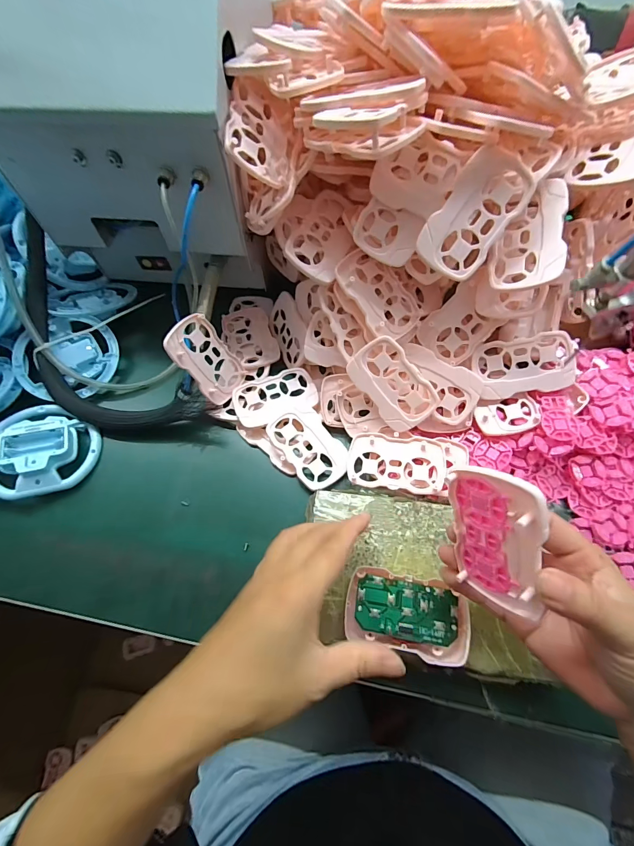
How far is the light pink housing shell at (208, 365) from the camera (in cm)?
36.2
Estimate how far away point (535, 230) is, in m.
0.289
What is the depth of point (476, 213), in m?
0.273
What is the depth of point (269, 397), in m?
0.370
